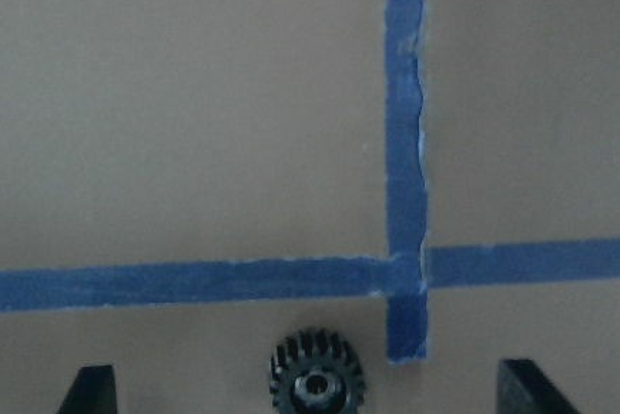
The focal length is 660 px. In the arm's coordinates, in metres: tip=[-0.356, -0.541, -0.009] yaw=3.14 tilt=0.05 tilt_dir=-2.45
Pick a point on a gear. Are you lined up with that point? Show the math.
Gear: pixel (318, 384)
Going straight down, the gripper lands at: (301, 381)
Error right in the image: about 0.004 m
Error up in the image: about 0.001 m
Image right, in the arm's axes = (cos(yaw), sin(yaw)) = (cos(3.14), sin(3.14)) = (-1.000, 0.002)
Image up, in the arm's axes = (-sin(yaw), cos(yaw)) = (-0.002, -1.000)
Move = error right * image right + error up * image up = 0.004 * (-1.000, 0.002) + 0.001 * (-0.002, -1.000) = (-0.004, -0.001) m
Target = tip + move = (-0.356, -0.541) + (-0.004, -0.001) = (-0.360, -0.542) m
Length of the move = sqrt((-0.004)^2 + (-0.001)^2) = 0.004 m
Lined up (within 0.02 m)? 0.004 < 0.02, so yes
